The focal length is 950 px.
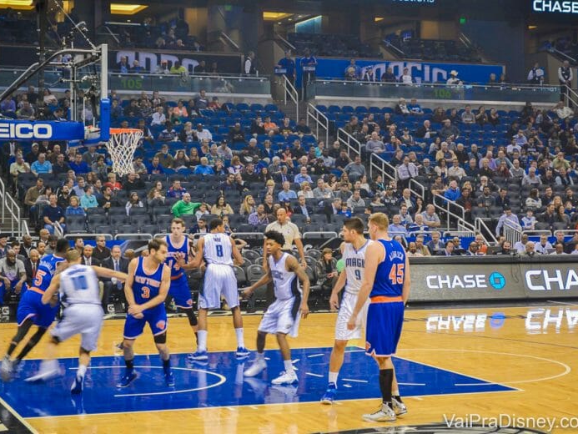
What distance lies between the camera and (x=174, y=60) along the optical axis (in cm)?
3323

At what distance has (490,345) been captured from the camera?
15037 mm

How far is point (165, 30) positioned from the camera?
1441 inches

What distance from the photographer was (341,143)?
30.4 m

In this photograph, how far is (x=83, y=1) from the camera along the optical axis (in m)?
36.4

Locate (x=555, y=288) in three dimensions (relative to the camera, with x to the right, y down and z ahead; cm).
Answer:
(629, 168, 2259)

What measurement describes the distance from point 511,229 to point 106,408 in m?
17.1

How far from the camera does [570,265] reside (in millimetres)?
22937

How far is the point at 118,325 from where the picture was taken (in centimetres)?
1754

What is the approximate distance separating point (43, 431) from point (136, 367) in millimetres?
3664

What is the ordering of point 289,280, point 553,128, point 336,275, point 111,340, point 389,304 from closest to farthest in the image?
point 389,304 → point 289,280 → point 111,340 → point 336,275 → point 553,128

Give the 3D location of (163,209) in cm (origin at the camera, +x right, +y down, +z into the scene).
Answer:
(-297, -19, 2248)

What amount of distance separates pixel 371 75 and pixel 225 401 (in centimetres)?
2635

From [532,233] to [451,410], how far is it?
16.2m

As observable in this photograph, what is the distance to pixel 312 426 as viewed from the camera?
9.24 m

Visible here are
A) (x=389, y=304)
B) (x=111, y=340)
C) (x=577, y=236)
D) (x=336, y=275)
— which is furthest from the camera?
(x=577, y=236)

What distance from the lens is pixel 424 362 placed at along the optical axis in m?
13.3

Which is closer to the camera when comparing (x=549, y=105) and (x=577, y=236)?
(x=577, y=236)

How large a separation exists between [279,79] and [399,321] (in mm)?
25571

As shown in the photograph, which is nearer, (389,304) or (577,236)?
(389,304)

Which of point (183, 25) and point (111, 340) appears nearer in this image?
point (111, 340)

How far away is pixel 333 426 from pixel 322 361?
4.09 m

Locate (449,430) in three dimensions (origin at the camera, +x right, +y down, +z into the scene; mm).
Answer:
(1495, 1979, 8880)
